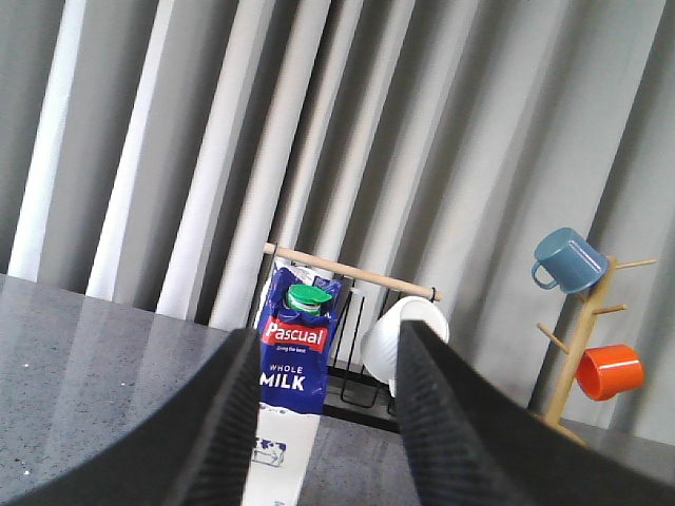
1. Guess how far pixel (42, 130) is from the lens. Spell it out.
seventy-four centimetres
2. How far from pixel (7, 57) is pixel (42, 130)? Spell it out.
thirteen centimetres
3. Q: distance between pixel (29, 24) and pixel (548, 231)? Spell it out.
eighty-seven centimetres
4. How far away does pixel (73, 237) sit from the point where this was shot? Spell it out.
seventy-nine centimetres
